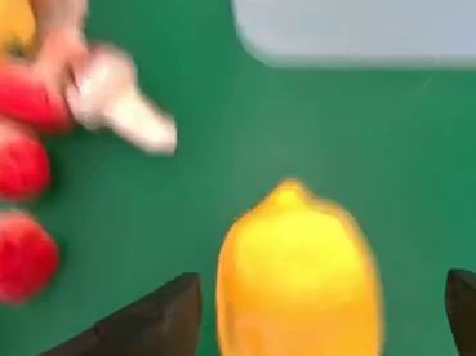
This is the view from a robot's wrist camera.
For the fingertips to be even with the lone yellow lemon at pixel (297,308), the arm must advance 1.7 centimetres.
